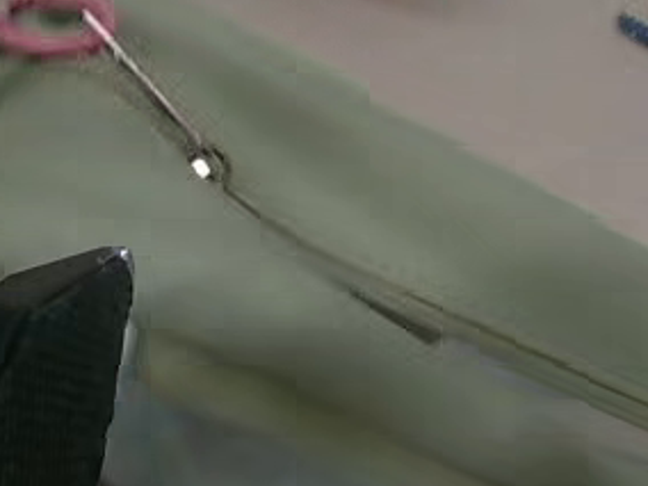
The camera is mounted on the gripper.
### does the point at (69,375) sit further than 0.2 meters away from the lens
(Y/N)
N

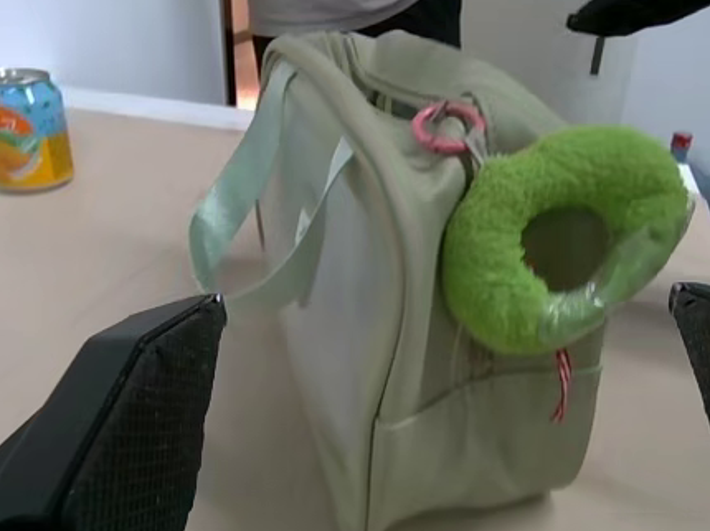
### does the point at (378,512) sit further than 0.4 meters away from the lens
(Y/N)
N

